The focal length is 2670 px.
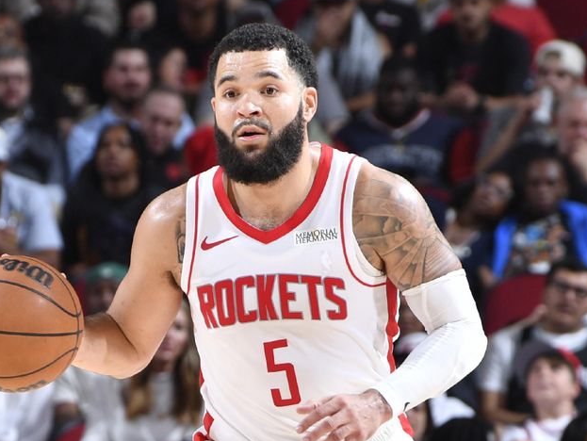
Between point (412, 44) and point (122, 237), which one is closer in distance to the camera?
point (122, 237)

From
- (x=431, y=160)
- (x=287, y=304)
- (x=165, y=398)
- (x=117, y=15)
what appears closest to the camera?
(x=287, y=304)

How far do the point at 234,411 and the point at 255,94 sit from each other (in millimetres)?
1024

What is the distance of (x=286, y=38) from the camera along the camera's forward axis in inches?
335

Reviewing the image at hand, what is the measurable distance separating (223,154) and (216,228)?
32 cm

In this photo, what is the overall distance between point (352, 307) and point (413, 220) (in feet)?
1.08

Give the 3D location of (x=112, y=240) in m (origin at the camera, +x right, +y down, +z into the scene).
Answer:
(-1.18, 0.13, 17.38)

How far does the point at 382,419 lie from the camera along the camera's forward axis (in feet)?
24.9

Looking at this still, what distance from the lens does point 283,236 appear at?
27.6 ft

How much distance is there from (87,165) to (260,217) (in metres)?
9.60

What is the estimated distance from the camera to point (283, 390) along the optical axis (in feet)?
27.2

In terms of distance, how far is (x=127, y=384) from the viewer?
1492cm

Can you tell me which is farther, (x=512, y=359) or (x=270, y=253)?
(x=512, y=359)

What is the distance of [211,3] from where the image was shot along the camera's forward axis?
2168 centimetres

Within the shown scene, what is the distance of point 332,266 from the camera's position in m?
8.28

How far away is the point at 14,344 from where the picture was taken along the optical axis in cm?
827

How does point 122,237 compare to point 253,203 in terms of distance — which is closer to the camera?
point 253,203

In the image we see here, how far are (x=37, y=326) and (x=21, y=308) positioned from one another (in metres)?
0.08

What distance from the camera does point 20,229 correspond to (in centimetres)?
1744

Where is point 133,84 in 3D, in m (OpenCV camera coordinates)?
(-1.20, -1.02, 19.94)

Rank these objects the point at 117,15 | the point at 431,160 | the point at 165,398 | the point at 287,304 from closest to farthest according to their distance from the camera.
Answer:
the point at 287,304, the point at 165,398, the point at 431,160, the point at 117,15

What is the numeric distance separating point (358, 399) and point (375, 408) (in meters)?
0.11

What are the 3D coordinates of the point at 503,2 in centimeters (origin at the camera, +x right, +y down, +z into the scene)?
(177, -184, 2259)
